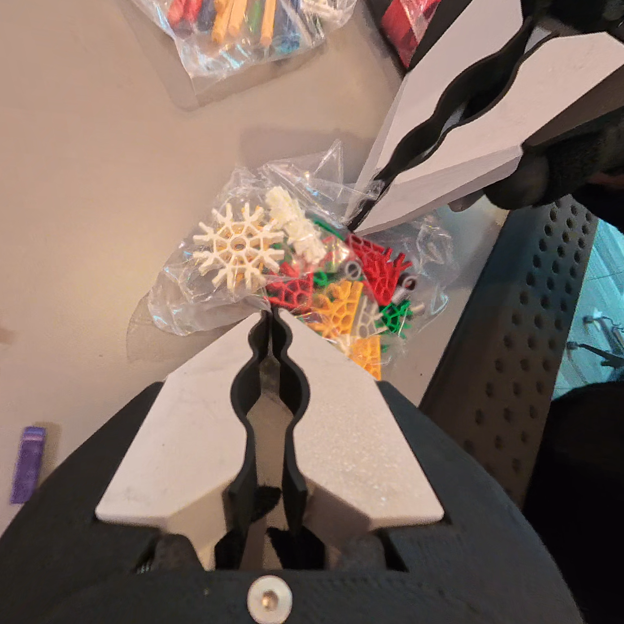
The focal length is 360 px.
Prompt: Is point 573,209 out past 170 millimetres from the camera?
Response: yes

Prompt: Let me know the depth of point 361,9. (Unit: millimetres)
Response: approx. 280 millimetres

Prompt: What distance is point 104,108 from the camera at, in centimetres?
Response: approx. 15.4 centimetres

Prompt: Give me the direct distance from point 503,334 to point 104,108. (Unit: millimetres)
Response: approx. 263 millimetres

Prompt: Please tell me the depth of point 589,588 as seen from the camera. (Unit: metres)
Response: approx. 0.181 metres

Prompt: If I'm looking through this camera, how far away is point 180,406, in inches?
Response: approx. 3.2 inches

